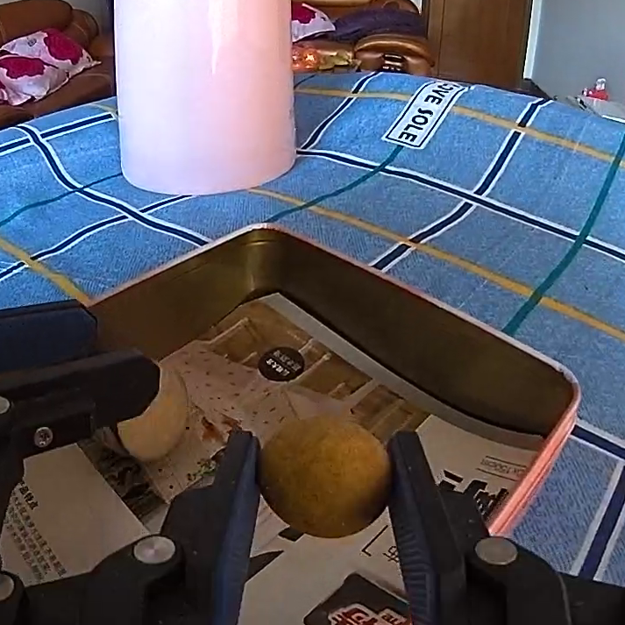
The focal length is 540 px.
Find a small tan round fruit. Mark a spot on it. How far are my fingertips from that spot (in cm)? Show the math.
Where the fingertips would meet: at (322, 457), depth ~ 12.9 cm
Small tan round fruit: at (323, 473), depth ~ 10.2 cm
Ahead = object depth - fingertip depth = 10.2 - 12.9 = -2.7 cm
Right of the fingertips ~ 0.0 cm
Down from the fingertips ~ -0.4 cm
Straight-line distance = sqrt(ahead**2 + right**2 + down**2) = sqrt((-2.7)**2 + 0.0**2 + (-0.4)**2) = 2.7 cm
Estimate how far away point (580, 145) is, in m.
0.349
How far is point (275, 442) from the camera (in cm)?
11.1
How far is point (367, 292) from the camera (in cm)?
20.8
